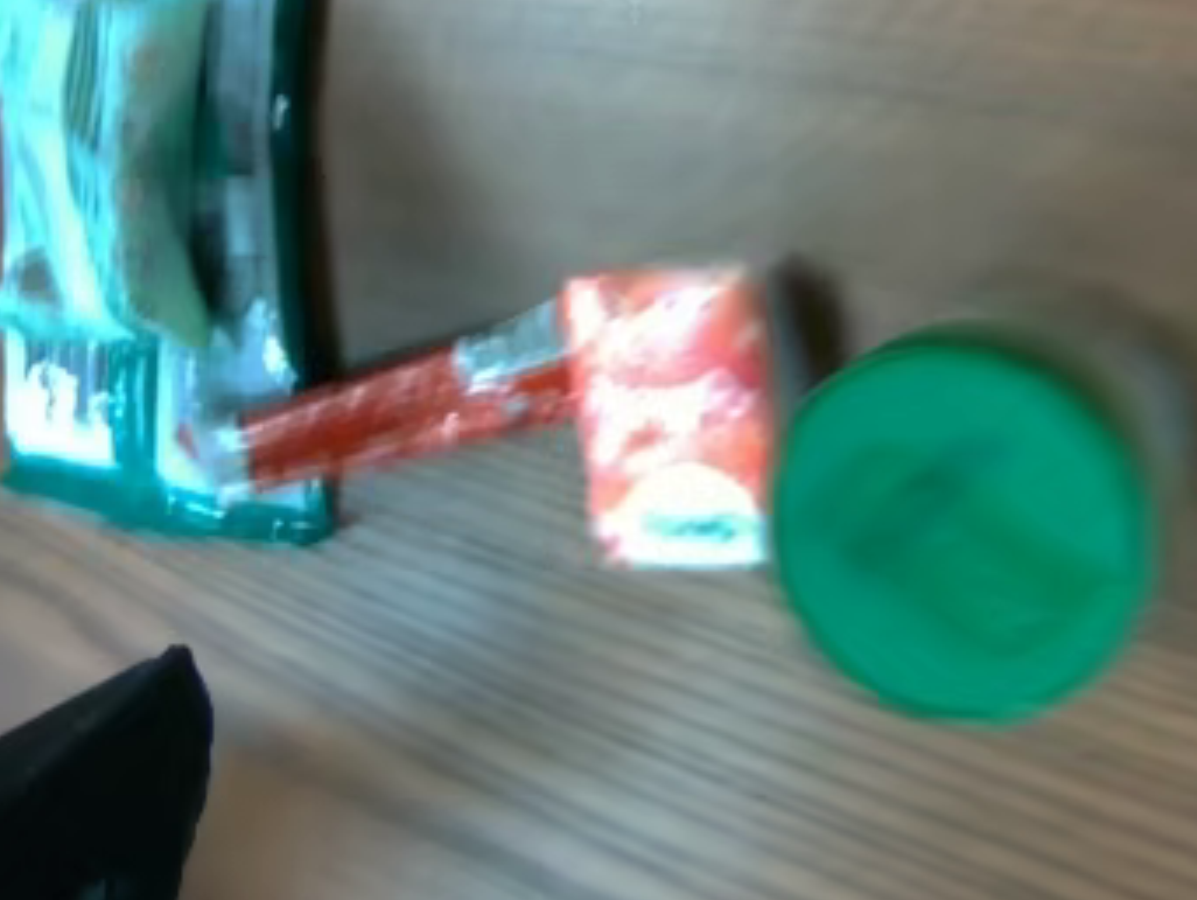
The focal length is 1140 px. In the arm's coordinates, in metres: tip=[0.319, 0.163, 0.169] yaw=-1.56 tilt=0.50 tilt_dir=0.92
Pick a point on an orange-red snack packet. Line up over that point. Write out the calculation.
Orange-red snack packet: pixel (670, 327)
Going straight down, the gripper lands at: (993, 448)
Gap right in the picture ≈ -0.089 m
Gap up in the picture ≈ 0.006 m
Picture right, in the arm's axes = (cos(yaw), sin(yaw)) = (cos(-1.56), sin(-1.56)) = (0.011, -1.000)
Picture up, in the arm's axes = (-sin(yaw), cos(yaw)) = (1.000, 0.011)
Move = gap right × picture right + gap up × picture up = -0.089 × (0.011, -1.000) + 0.006 × (1.000, 0.011) = (0.005, 0.089) m
New position = tip + move = (0.319, 0.163) + (0.005, 0.089) = (0.324, 0.252) m
Length of the move = √(0.005² + 0.089²) = 0.089 m
Lined up already (within 0.02 m)? 0.089 ≥ 0.02, so no
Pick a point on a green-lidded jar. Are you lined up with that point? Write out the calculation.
Green-lidded jar: pixel (981, 485)
Going straight down, the gripper lands at: (993, 448)
Gap right in the picture ≈ -0.002 m
Gap up in the picture ≈ -0.006 m
Picture right, in the arm's axes = (cos(yaw), sin(yaw)) = (cos(-1.56), sin(-1.56)) = (0.011, -1.000)
Picture up, in the arm's axes = (-sin(yaw), cos(yaw)) = (1.000, 0.011)
Move = gap right × picture right + gap up × picture up = -0.002 × (0.011, -1.000) + (-0.006) × (1.000, 0.011) = (-0.006, 0.002) m
New position = tip + move = (0.319, 0.163) + (-0.006, 0.002) = (0.313, 0.165) m
Length of the move = √((-0.006)² + 0.002²) = 0.006 m
Lined up (within 0.02 m)? 0.006 < 0.02, so yes
